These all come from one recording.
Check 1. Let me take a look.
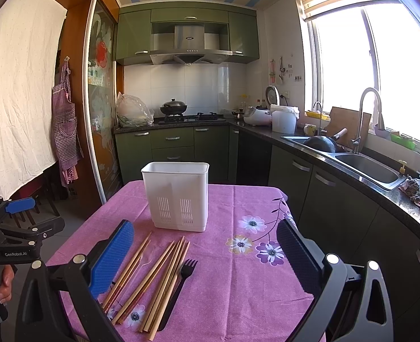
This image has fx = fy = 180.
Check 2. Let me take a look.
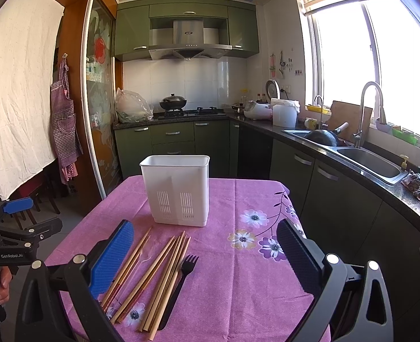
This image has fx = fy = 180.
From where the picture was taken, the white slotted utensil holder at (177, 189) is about 0.4 meters away.
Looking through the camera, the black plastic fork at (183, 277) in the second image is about 0.3 meters away.
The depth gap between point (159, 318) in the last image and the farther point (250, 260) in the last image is 0.1 meters.
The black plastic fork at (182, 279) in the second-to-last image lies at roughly 0.3 meters from the camera.
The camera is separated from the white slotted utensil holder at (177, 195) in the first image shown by 0.4 meters.
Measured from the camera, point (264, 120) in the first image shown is 1.5 meters away.
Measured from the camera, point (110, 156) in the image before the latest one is 1.6 meters away.
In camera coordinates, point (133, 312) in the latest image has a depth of 0.2 meters.
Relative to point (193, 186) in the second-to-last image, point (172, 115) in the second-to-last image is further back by 1.6 meters.
